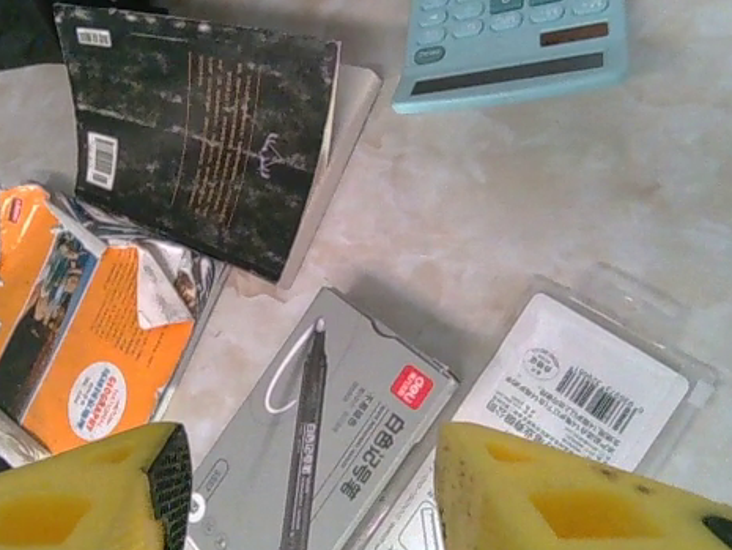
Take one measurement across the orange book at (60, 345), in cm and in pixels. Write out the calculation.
Physical size ≈ 15.5 cm
Edges: (27, 427), (113, 219)
Apparent size = sqrt((113 - 27)^2 + (427 - 219)^2) = 225 px
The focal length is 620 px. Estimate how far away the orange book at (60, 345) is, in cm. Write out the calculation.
Distance from the camera = focal length * physical size / apparent size = 620 * 15.5 / 225 = 42.7 cm
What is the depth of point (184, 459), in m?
0.094
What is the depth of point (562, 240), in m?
0.314
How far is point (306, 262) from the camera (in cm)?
37.9
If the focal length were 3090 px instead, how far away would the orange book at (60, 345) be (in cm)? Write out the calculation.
Distance from the camera = focal length * physical size / apparent size = 3090 * 15.5 / 225 = 212.9 cm
